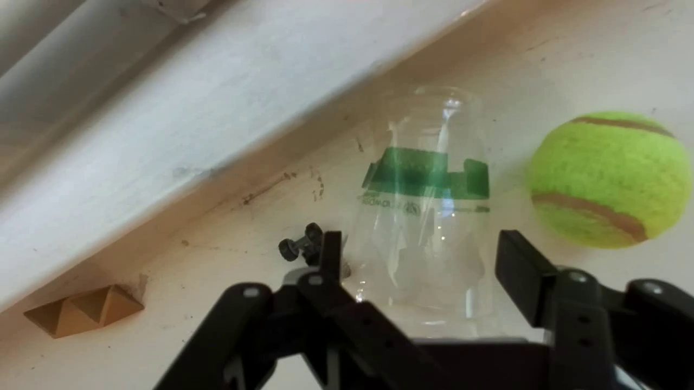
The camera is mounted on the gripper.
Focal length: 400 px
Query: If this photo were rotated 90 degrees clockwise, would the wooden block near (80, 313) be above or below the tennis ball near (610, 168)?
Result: above
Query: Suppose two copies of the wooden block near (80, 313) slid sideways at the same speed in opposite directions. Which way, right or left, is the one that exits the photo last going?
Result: right
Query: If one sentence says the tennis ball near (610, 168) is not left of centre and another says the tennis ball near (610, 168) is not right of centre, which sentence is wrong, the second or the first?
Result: the second
